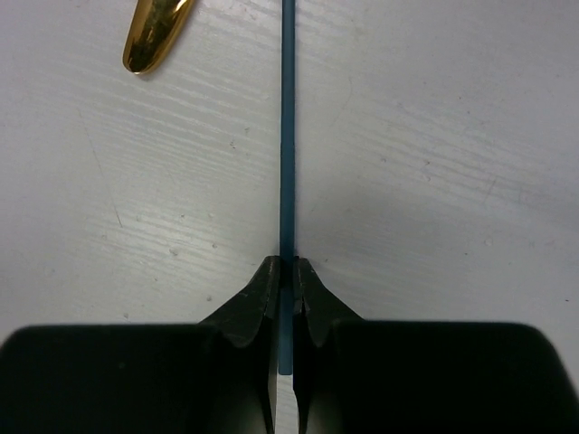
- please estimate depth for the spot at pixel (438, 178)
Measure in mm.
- 140 millimetres
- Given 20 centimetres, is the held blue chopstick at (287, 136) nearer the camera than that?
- yes
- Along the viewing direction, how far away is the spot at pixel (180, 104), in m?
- 0.13 metres
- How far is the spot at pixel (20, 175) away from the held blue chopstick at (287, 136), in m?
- 0.11 metres
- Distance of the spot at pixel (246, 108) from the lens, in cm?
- 13 centimetres
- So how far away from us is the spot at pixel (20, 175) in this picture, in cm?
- 14 centimetres
